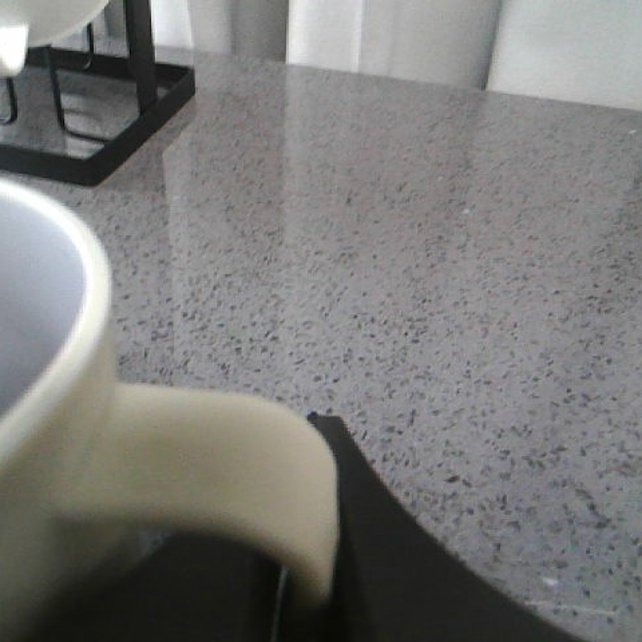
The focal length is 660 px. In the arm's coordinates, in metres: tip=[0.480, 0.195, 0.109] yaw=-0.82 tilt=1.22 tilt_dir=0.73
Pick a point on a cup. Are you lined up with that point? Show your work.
Cup: at (22, 464)
Going straight down, the gripper lands at: (299, 614)
Offset right in the image ~ -0.031 m
Offset up in the image ~ -0.029 m (measured in the arm's xy plane; from this camera angle, the point appears above the landing spot)
Image right, in the arm's axes = (cos(yaw), sin(yaw)) = (cos(-0.82), sin(-0.82)) = (0.682, -0.731)
Image up, in the arm's axes = (-sin(yaw), cos(yaw)) = (0.731, 0.682)
Move = offset right * image right + offset up * image up = -0.031 * (0.682, -0.731) + (-0.029) * (0.731, 0.682) = (-0.042, 0.003) m
New position = tip + move = (0.480, 0.195) + (-0.042, 0.003) = (0.438, 0.198) m
Distance to move = sqrt((-0.042)**2 + 0.003**2) = 0.042 m
Lined up (within 0.02 m)? 0.042 >= 0.02, so no
